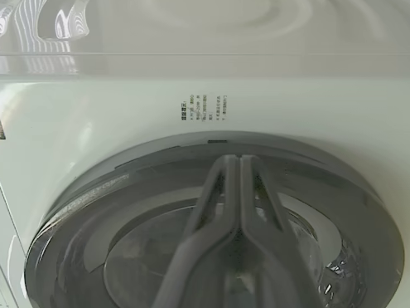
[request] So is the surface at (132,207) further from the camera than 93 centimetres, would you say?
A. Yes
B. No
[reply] B
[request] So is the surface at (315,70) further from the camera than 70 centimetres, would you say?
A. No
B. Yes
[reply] A
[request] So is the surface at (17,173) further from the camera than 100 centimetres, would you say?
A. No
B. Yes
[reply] A
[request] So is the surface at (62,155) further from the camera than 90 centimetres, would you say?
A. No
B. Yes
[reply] A
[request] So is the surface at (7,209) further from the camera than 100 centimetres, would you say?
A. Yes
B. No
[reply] B
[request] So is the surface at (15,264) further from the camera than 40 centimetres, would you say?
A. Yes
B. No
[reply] A
